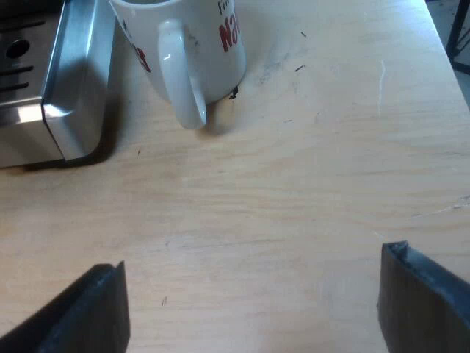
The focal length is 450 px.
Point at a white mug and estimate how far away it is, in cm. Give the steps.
Position in the image: (187, 51)
Endpoints: (144, 69), (237, 19)
Apparent span = √((237 − 144)² + (69 − 19)²) = 106 px
Actual span ≈ 7.7 cm
Distance from the camera = focal length × actual span / apparent span = 450 × 7.7 / 106 = 32.7 cm
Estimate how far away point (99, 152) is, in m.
0.348
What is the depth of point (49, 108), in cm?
30.2
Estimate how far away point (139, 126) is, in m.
0.355
